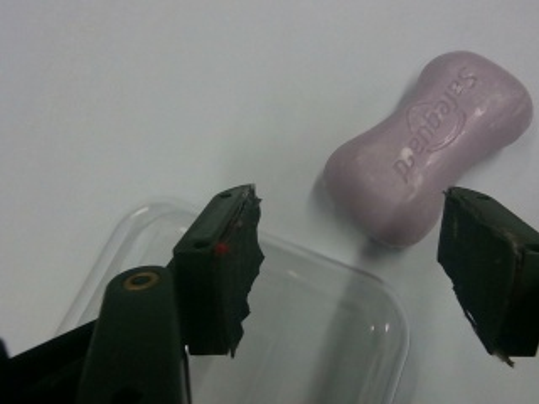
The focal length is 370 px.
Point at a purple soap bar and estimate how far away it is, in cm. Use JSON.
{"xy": [464, 115], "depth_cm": 14.3}
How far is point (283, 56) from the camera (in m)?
0.20
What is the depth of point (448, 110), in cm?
14.4
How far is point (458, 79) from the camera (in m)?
0.15
